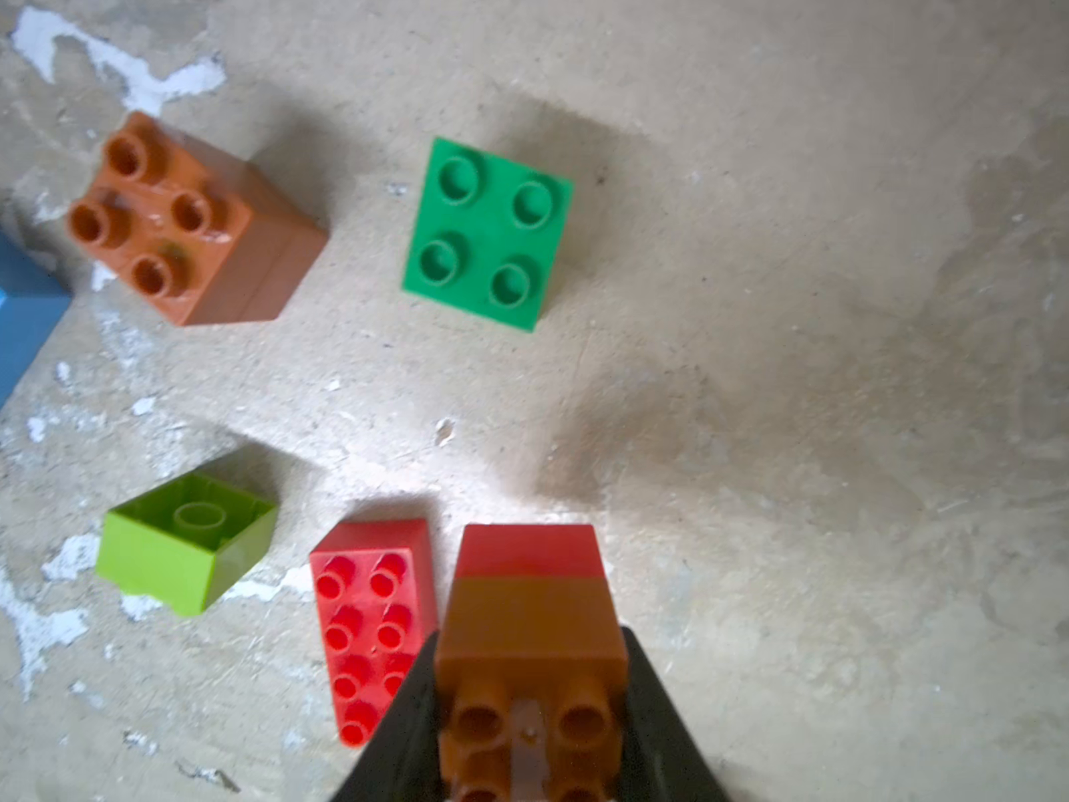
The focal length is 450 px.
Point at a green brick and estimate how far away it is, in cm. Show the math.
Location: (493, 207)
Opposite edges: (418, 214), (555, 256)
Size in the image = sqrt((555 - 418)**2 + (256 - 214)**2) = 143 px
Actual size ~ 3.1 cm
Distance from the camera = focal length * actual size / size in the image = 450 * 3.1 / 143 = 9.8 cm
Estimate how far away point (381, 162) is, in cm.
13.3
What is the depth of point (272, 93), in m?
0.131
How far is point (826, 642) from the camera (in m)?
0.157
